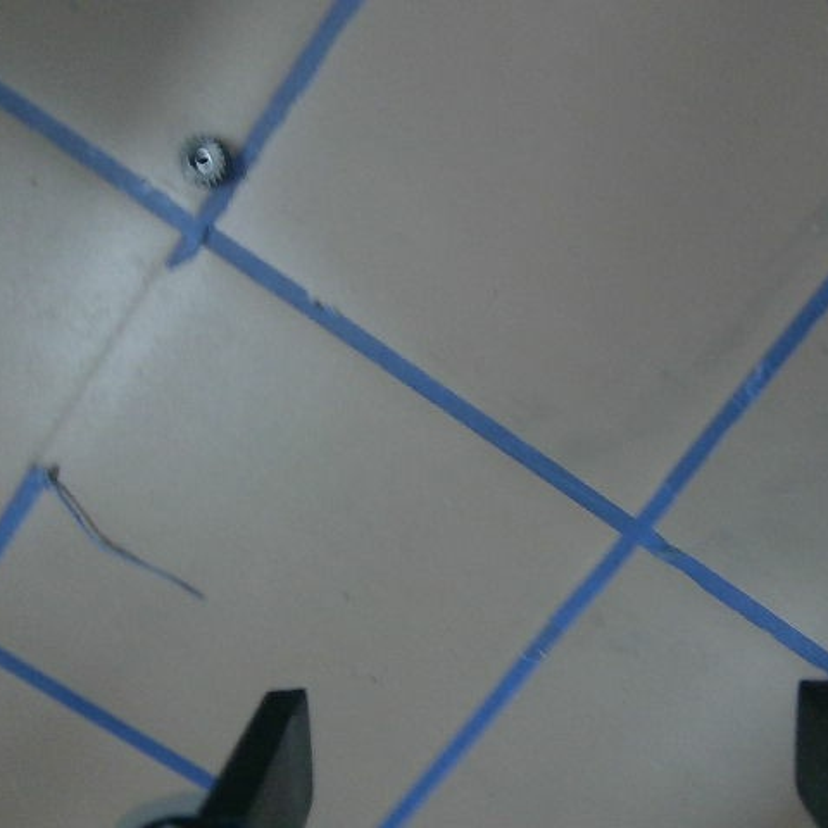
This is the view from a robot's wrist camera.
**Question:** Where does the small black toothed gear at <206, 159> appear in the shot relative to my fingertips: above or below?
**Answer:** Above

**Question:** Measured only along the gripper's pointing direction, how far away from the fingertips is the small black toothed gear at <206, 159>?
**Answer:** About 20.2 cm

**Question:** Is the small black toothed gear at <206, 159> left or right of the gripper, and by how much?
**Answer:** 13.6 cm left

